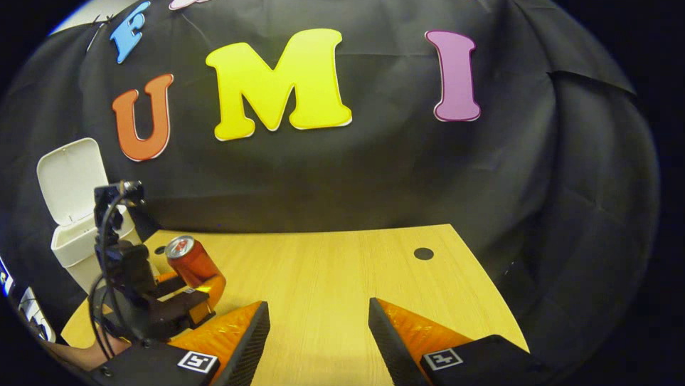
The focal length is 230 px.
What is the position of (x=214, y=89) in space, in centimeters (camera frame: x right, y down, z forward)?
(-32.1, -31.2, 46.5)

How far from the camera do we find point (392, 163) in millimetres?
572

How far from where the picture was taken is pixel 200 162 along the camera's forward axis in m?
0.545

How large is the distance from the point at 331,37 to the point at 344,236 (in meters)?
0.624

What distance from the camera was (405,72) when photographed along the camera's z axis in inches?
18.38

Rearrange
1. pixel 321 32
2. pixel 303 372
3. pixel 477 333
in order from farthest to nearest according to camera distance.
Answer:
pixel 321 32, pixel 477 333, pixel 303 372

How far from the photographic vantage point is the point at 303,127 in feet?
1.708

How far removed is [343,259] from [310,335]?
10.08 inches

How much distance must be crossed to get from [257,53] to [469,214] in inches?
31.71

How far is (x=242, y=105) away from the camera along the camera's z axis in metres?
0.487

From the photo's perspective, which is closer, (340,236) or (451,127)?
(451,127)

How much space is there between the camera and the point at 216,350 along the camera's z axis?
0.227 feet

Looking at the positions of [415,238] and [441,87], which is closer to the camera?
[441,87]

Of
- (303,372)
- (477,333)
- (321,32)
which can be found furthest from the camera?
(321,32)

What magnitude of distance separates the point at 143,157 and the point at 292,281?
0.644 m

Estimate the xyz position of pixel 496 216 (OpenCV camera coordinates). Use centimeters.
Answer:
(53.3, 8.4, 65.1)

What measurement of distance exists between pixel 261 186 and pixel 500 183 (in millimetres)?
721

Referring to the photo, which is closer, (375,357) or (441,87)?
(375,357)

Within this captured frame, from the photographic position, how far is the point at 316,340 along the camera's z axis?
0.328m

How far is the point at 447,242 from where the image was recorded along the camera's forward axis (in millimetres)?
596

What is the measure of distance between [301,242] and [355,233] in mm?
163

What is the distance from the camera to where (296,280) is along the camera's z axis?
1.614 ft

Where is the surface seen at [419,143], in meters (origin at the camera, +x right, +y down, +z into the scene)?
(0.197, -0.143, 0.546)
